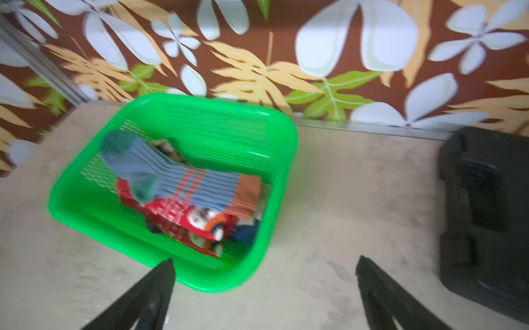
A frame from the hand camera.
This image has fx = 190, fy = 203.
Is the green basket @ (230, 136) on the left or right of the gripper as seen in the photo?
left
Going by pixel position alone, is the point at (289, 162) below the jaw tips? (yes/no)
no
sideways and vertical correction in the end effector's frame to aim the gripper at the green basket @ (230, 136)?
2.9in to the left, 1.6in down
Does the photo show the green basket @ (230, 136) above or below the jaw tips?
above
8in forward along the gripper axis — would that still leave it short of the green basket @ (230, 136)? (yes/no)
yes
